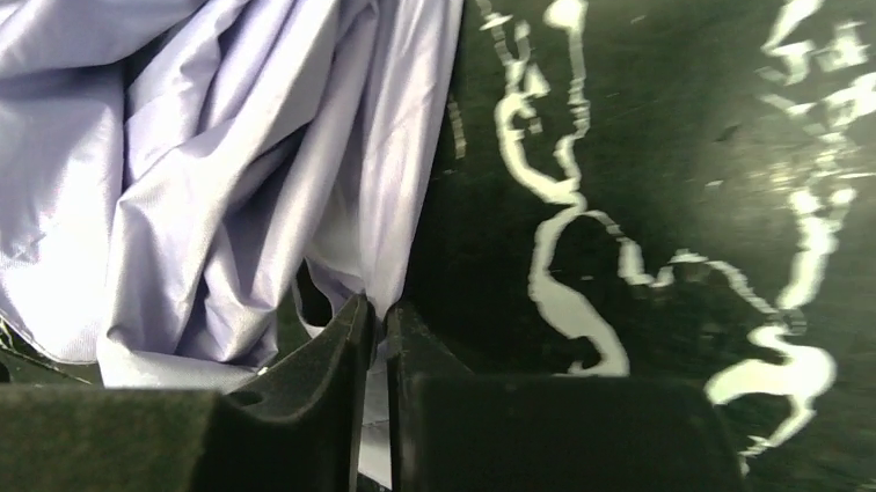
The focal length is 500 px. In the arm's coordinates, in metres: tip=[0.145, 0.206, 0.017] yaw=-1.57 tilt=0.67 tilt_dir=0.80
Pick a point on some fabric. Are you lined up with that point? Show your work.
Fabric: at (176, 137)
Where the gripper would land if lowered straight down: (377, 306)
Error right in the image ≈ -0.055 m
Error up in the image ≈ 0.048 m
Image right, in the arm's axes = (cos(yaw), sin(yaw)) = (cos(-1.57), sin(-1.57)) = (0.001, -1.000)
Image up, in the arm's axes = (-sin(yaw), cos(yaw)) = (1.000, 0.001)
Move = error right × image right + error up × image up = -0.055 × (0.001, -1.000) + 0.048 × (1.000, 0.001) = (0.048, 0.055) m
Target = tip + move = (0.145, 0.206) + (0.048, 0.055) = (0.193, 0.261) m
Length of the move = √(0.048² + 0.055²) = 0.073 m
Lined up (within 0.02 m)? 0.073 ≥ 0.02, so no
